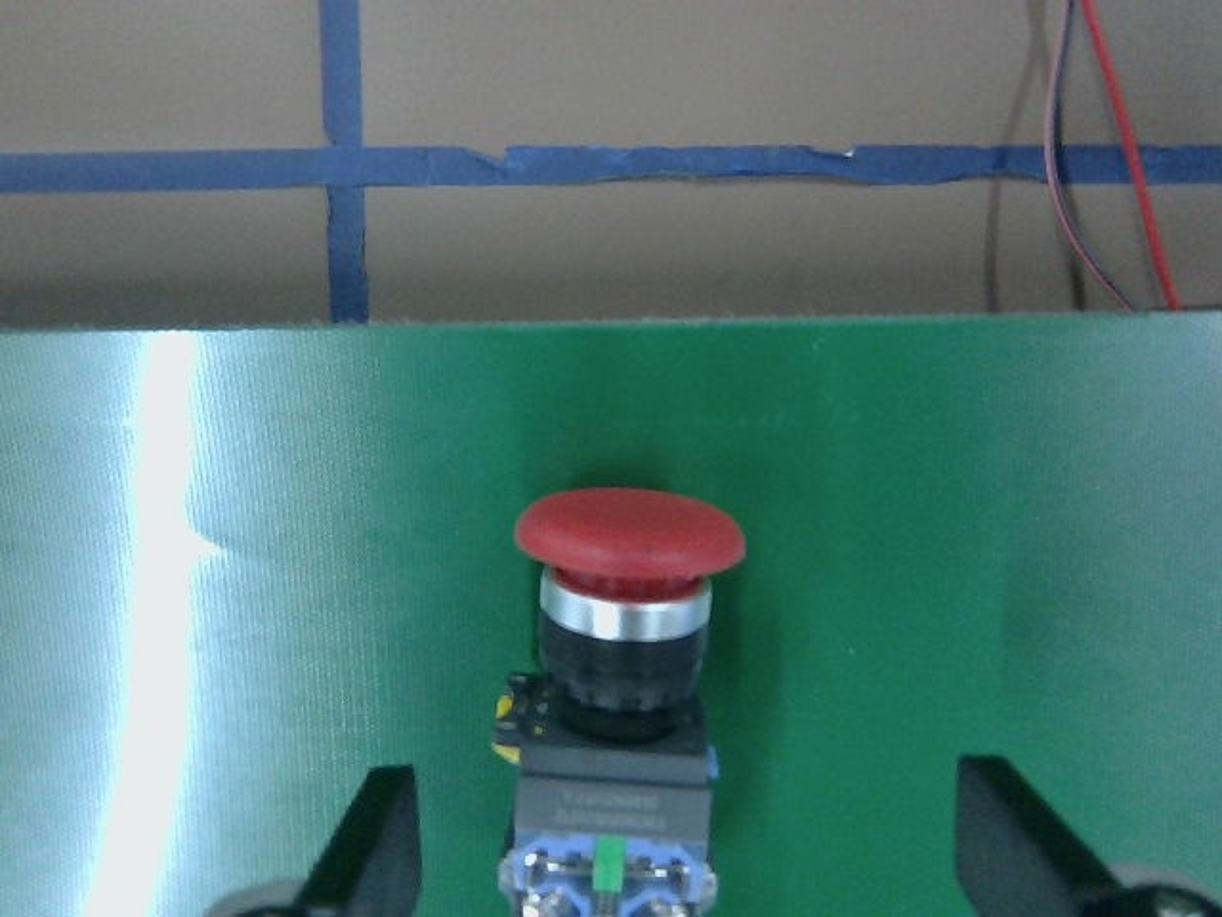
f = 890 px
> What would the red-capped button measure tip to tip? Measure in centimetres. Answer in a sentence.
Taking its longest dimension, the red-capped button measures about 4.1 centimeters.
